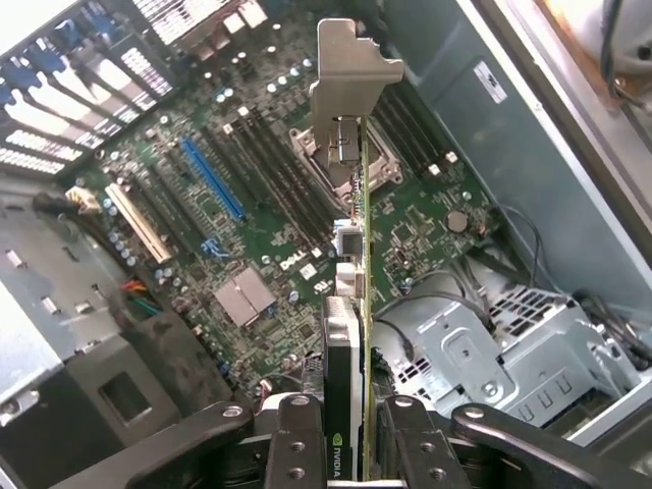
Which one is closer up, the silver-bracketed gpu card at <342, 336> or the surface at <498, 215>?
silver-bracketed gpu card at <342, 336>

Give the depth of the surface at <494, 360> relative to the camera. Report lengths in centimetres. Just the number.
31.6

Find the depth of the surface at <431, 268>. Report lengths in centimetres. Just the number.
39.3

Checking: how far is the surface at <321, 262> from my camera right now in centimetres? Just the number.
38.9

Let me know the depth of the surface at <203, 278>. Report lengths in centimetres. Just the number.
38.6

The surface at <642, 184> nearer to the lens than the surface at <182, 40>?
no

